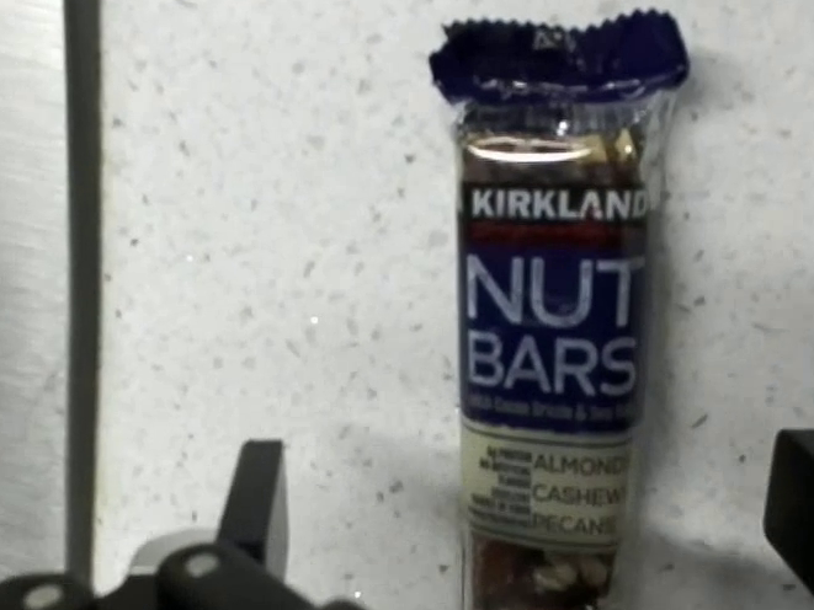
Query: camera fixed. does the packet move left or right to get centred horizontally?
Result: left
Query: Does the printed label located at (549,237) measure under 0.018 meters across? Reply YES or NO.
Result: NO
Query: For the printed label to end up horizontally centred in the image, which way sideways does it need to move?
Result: left
